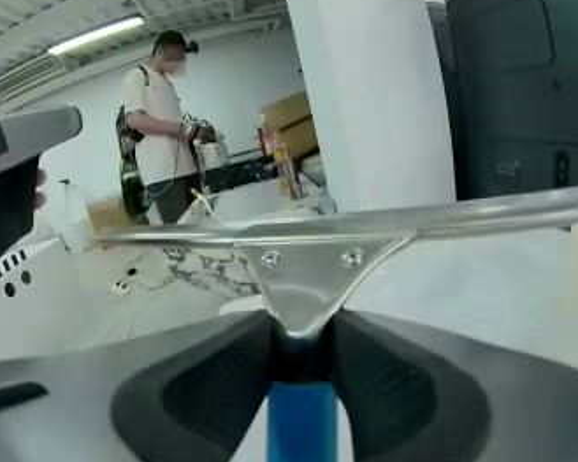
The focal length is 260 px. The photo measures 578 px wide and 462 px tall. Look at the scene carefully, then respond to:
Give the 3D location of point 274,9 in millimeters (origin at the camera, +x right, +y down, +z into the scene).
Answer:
(-220, -2825, 2692)

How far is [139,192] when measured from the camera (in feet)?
5.415

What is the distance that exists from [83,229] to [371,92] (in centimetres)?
459.4

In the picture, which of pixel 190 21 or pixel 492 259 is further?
pixel 190 21

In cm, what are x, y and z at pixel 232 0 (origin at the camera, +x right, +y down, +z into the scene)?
(-70.6, -264.0, 235.8)

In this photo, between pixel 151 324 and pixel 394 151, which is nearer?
pixel 394 151

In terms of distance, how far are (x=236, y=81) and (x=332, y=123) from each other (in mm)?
3604

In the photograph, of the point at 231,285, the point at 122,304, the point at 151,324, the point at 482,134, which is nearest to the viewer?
the point at 482,134

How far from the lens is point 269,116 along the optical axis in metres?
1.668

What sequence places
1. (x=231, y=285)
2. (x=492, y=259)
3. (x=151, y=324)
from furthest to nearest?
(x=151, y=324), (x=231, y=285), (x=492, y=259)

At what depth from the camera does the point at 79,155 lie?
345.5 cm

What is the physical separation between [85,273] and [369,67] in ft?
11.584

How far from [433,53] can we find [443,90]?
78 millimetres

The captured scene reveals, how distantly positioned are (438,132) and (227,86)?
12.089 ft

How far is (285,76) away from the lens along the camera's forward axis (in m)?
3.513

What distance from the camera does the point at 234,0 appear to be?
237.4 cm

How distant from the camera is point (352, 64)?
15.50 inches

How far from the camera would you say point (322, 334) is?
0.339ft

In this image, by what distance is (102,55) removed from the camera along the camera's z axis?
3136 millimetres

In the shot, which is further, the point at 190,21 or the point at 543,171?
the point at 190,21

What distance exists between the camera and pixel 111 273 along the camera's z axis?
8.500 ft

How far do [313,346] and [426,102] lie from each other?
514 millimetres

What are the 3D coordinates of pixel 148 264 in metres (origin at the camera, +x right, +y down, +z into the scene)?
(-1.442, 0.377, 2.617)
